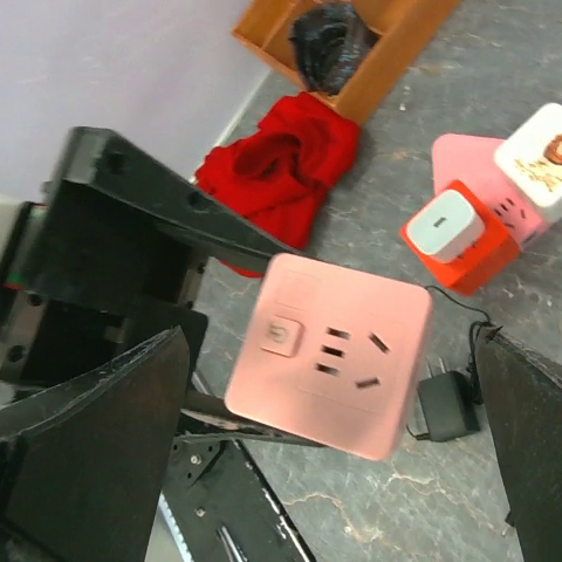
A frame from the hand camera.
(1) With fake shallow focus locked on the nearest part of the scene, which of the white charger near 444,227 or the pink socket cube near 323,379 would look crisper? Return JSON.
Solution: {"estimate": "the pink socket cube"}
(2) If the gripper's lateral error is its position minus the white cube near 552,157's, with leftward positive in the camera view, is that error negative or positive? Return JSON.
Solution: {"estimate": "positive"}
(3) If the camera moved only as far as the pink socket cube near 323,379 is away, would it still fall short of the white cube near 552,157? Return JSON.
Solution: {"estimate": "yes"}
(4) Suppose the image is rotated so its left edge becomes the top edge. Would the white cube near 552,157 be above or below the white charger? Return JSON.
Solution: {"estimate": "below"}
(5) One person says the white charger is left of the pink socket cube near 323,379 in the camera view; another says right. Which word did the correct person use: left or right? Return JSON.
Solution: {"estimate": "right"}
